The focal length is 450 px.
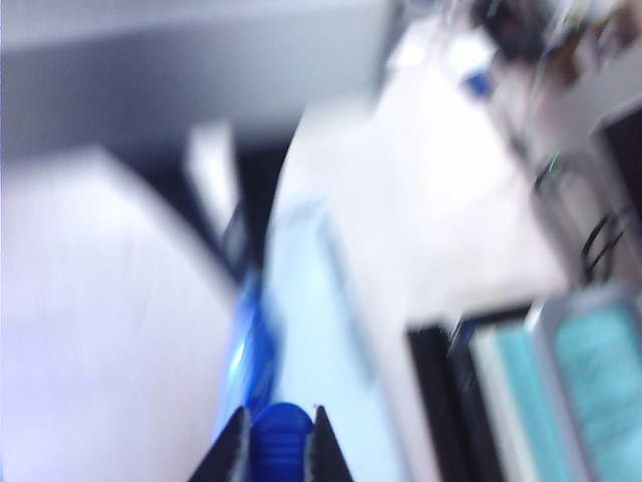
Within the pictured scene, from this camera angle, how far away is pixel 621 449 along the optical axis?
0.367 meters

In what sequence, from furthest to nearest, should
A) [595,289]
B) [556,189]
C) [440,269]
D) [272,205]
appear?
1. [556,189]
2. [440,269]
3. [595,289]
4. [272,205]

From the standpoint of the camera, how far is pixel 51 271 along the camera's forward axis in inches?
13.31

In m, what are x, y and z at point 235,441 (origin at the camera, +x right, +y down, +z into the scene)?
(-0.016, 0.035, 0.079)

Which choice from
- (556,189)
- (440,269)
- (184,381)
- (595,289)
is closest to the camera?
(184,381)

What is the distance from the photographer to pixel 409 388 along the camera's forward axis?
16.52 inches

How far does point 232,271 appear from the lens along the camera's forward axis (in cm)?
15.5

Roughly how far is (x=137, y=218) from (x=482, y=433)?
33.7 cm

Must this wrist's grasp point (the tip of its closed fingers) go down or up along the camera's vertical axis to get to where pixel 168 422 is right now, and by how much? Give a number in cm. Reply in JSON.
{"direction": "down", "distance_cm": 9.8}

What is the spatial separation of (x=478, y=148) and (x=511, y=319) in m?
0.217

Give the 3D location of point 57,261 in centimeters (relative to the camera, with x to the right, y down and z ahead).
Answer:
(-20.0, 1.6, 34.1)

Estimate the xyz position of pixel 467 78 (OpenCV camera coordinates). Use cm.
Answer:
(17.0, -19.4, 55.3)

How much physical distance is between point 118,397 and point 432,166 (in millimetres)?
372

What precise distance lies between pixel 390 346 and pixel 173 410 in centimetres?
19.4

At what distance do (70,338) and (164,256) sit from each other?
0.088m

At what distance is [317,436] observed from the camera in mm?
82

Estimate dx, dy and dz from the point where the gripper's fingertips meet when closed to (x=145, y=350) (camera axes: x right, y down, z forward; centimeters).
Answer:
(-12.8, 4.7, 25.2)

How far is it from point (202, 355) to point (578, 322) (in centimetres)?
31.1

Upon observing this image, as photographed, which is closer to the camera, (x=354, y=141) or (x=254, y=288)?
(x=254, y=288)

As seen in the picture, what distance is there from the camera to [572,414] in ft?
1.161

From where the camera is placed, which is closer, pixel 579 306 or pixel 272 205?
pixel 272 205

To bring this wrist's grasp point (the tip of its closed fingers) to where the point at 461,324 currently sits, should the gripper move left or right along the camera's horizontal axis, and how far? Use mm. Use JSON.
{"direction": "right", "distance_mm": 128}

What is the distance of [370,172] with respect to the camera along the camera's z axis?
46.9 cm

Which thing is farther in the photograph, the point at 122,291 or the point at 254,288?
the point at 122,291

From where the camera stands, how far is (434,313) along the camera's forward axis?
45.0cm

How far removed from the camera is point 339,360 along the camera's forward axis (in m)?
0.401

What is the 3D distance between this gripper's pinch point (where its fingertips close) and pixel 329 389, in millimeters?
309
